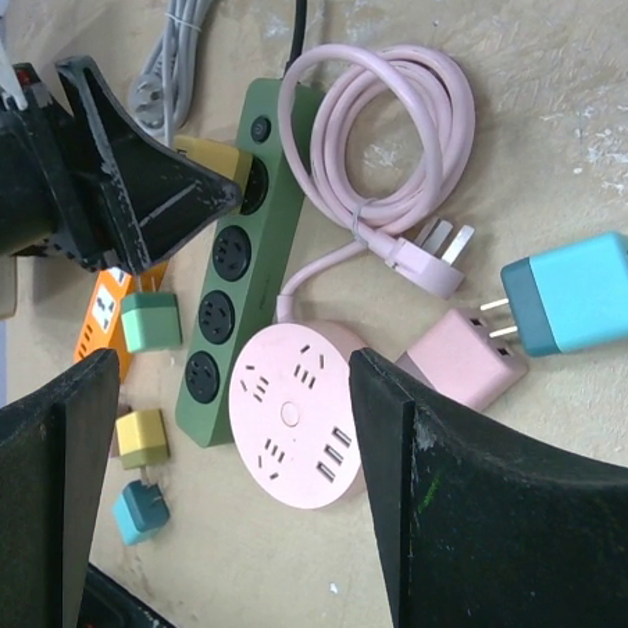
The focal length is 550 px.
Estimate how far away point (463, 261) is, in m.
0.271
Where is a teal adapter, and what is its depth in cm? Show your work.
Position in the image: (580, 295)
Opposite edges: (552, 251), (583, 349)
Apparent span = √((583 - 552)² + (349 - 251)²) = 103 px
True span ≈ 4.0 cm
Depth = focal length · true span / apparent span = 550 · 4.0 / 103 = 21.4 cm
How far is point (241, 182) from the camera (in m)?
0.337
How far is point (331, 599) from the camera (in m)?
0.335
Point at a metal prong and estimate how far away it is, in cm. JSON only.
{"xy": [466, 235], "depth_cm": 25.7}
